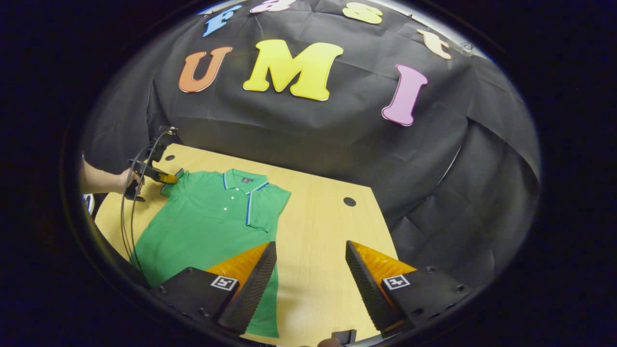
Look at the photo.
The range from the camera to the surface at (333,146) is 0.619 meters.
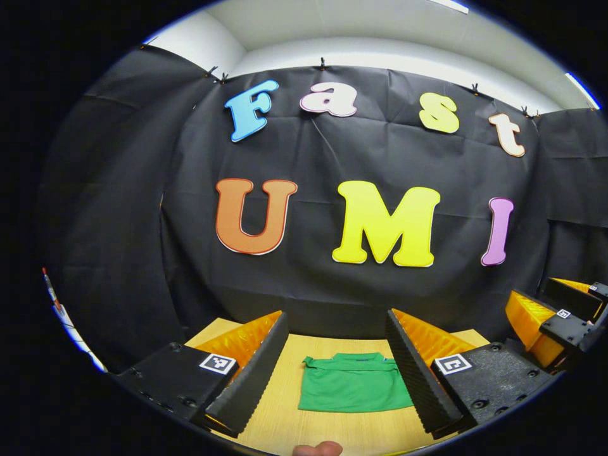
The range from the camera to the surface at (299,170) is 0.661 meters.
